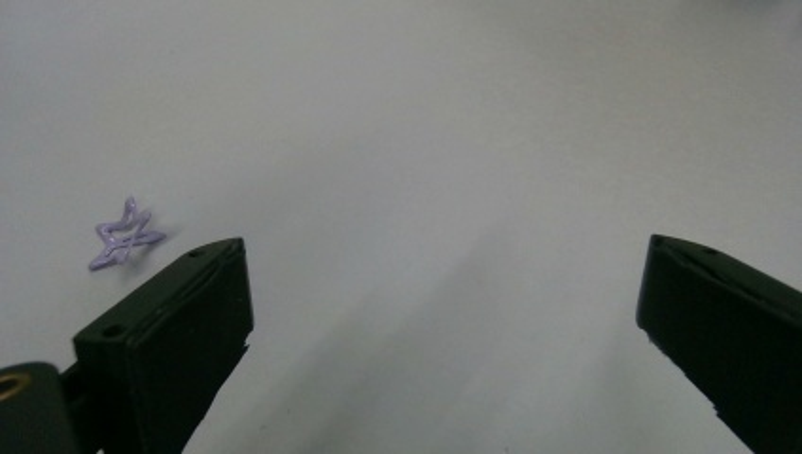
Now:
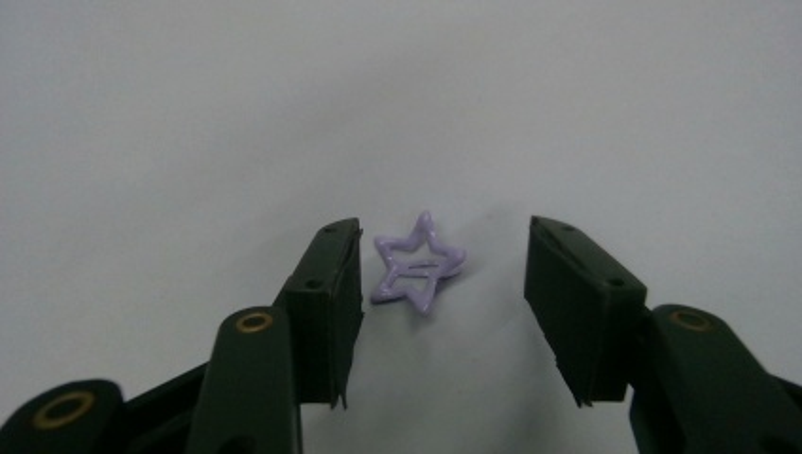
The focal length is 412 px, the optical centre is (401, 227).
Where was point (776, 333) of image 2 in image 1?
[384, 231]
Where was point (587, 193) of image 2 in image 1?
[265, 171]
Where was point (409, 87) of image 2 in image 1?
[135, 122]
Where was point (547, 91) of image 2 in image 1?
[241, 111]
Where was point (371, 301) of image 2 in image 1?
[91, 273]
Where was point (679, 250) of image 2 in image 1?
[326, 194]
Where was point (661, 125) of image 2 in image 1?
[319, 122]
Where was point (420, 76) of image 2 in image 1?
[145, 114]
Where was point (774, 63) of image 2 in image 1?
[392, 77]
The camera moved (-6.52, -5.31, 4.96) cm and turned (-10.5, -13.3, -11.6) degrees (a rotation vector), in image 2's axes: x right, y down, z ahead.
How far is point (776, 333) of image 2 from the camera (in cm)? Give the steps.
Same point in image 1: (384, 231)
Lens distortion: small
With the camera's turn undone = (384, 231) rotated by (10.5, 13.3, 11.6) degrees = (488, 161)
Parallax in x = 488 − 776 = -288 px
Pixels from centre = 488 − 401 = 87 px
Depth = (focal length × move right − pixels from centre × move ahead) / parallax = (412 × (-6.52) − 87 × 4.96) / (-288) = (-2686.24 − 431.52) / (-288) = -3117.76 / (-288) = 10.8 cm
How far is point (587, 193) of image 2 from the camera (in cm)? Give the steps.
Same point in image 1: (265, 171)
Lens distortion: small
With the camera's turn undone = (265, 171) rotated by (10.5, 13.3, 11.6) degrees = (382, 79)
Parallax in x = 382 − 587 = -205 px
Pixels from centre = 382 − 401 = -19 px
Depth = (focal length × move right − pixels from centre × move ahead) / parallax = (412 × (-6.52) − (-19) × 4.96) / (-205) = (-2686.24 − (-94.24)) / (-205) = -2592 / (-205) = 12.6 cm
